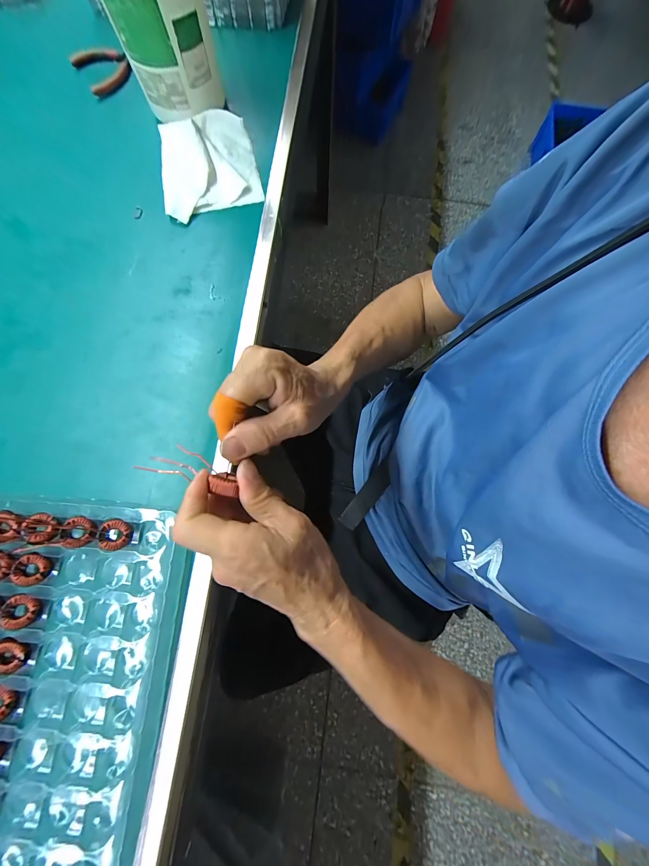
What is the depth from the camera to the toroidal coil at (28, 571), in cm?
27.2
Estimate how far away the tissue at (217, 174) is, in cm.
38.5
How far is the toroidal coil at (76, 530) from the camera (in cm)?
27.6
